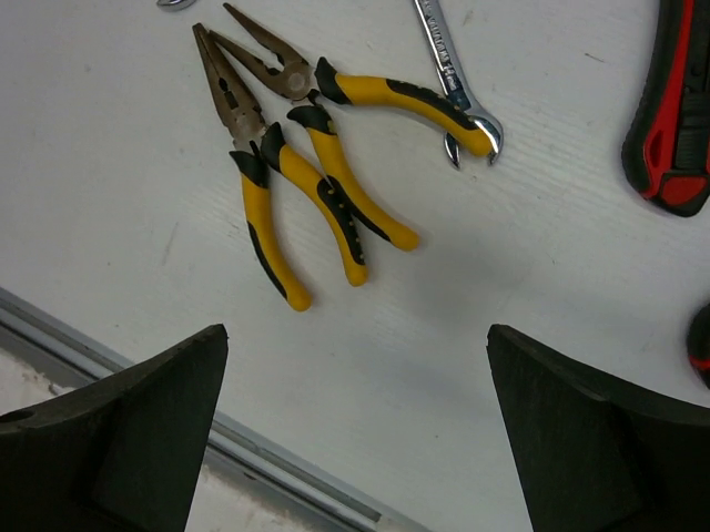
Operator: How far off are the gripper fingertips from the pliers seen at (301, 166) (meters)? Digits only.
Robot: 0.114
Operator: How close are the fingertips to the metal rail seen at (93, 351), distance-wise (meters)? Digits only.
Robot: 0.235
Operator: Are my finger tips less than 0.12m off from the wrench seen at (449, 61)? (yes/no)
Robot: no
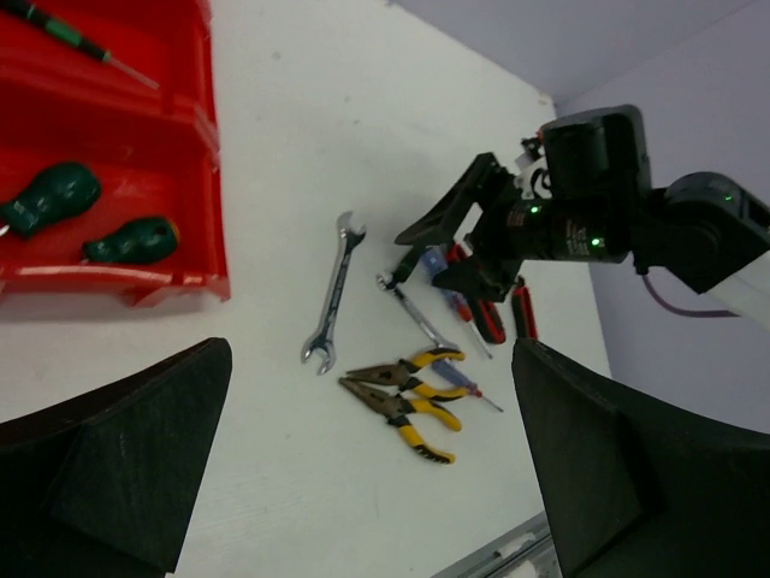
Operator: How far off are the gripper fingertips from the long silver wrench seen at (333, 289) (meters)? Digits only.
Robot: 0.310
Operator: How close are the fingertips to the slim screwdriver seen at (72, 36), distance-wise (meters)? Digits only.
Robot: 0.358
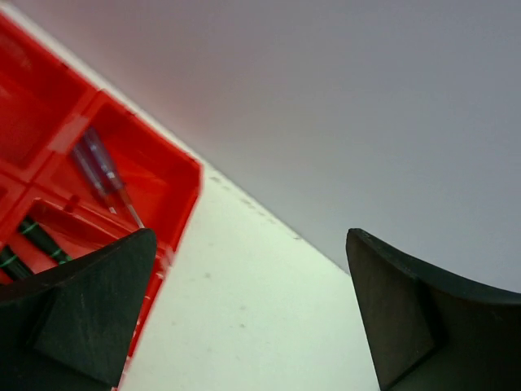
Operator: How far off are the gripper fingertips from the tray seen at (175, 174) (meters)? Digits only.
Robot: 0.283
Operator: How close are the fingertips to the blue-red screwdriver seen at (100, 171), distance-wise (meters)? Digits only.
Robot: 0.279
